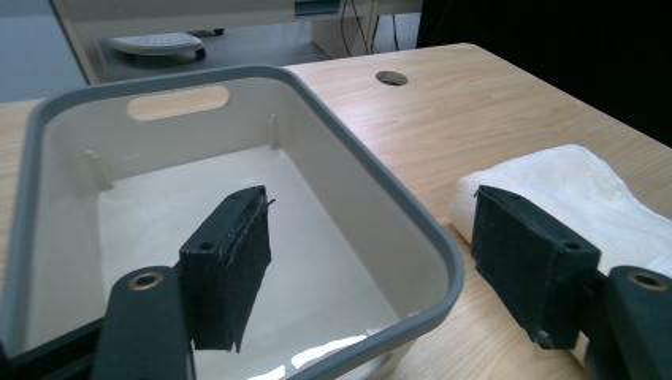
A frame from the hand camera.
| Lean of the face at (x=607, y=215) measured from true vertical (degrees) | 75° |
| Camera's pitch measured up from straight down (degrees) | 47° |
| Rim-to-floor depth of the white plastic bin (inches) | 3.4 in |
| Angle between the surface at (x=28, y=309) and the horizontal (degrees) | 84° |
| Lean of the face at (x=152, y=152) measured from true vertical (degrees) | 6° |
